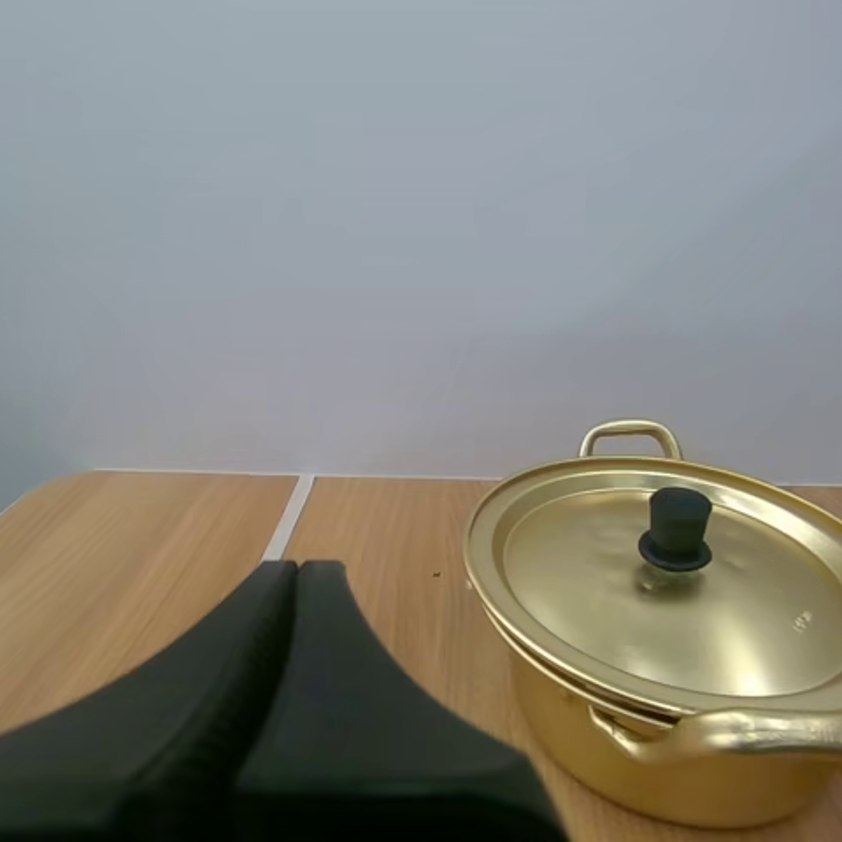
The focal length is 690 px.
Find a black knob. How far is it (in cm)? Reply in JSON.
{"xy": [674, 544], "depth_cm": 26.7}
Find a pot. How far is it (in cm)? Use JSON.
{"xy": [714, 641], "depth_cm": 23.6}
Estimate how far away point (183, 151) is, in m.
0.44
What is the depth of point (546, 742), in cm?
27.7
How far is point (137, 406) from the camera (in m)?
0.53
